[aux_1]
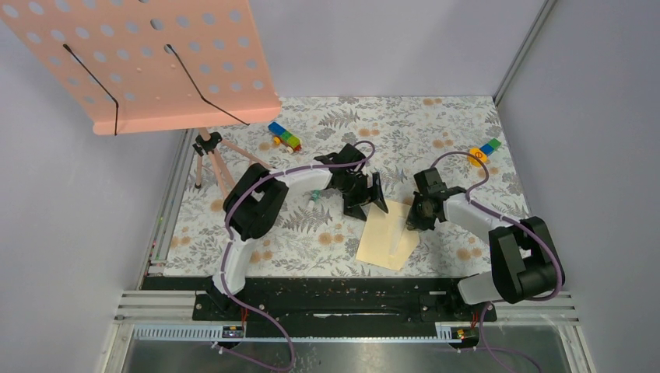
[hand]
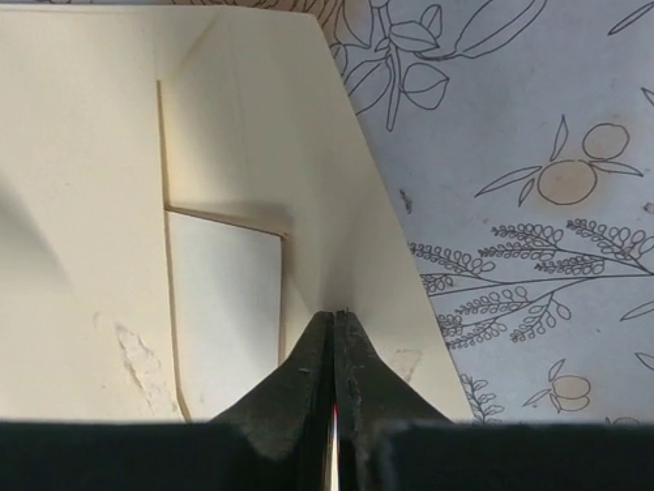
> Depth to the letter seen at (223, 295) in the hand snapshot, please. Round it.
15cm
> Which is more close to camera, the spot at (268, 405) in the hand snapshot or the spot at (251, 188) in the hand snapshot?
the spot at (268, 405) in the hand snapshot
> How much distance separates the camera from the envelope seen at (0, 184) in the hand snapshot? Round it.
15cm
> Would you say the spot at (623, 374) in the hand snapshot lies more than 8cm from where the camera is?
yep
